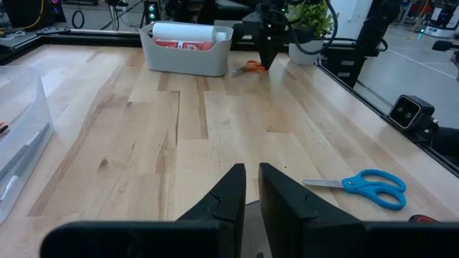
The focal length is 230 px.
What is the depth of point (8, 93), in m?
0.37
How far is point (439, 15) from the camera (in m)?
3.17
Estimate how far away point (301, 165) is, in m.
0.28
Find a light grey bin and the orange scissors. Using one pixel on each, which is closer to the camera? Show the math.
Light grey bin: at (176, 60), depth ≈ 50.3 cm
Orange scissors: at (254, 67), depth ≈ 57.2 cm
Compare the depths: 50.3 < 57.2
Answer: light grey bin
